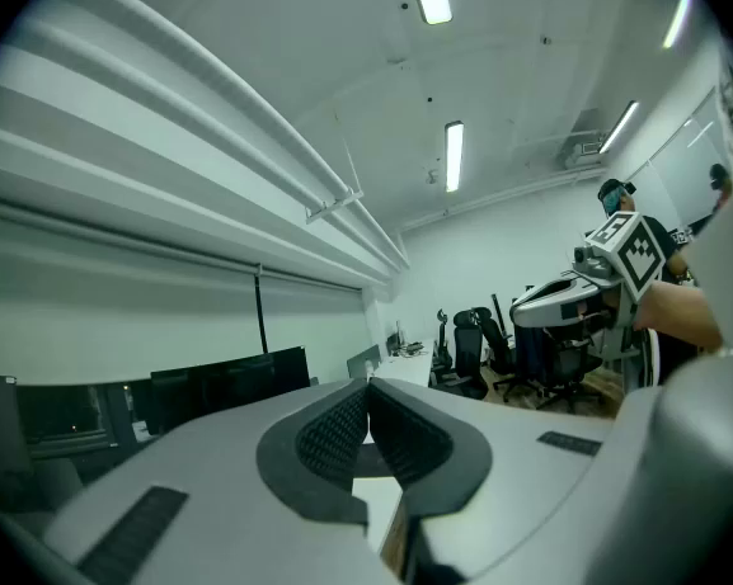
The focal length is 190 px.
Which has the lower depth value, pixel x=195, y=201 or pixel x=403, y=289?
Pixel x=195, y=201.

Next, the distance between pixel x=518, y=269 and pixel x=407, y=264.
1.97 m.

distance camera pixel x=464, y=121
1.77 m.

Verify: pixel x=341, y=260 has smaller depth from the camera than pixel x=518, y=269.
Yes.

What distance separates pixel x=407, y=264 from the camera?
2.90 m.

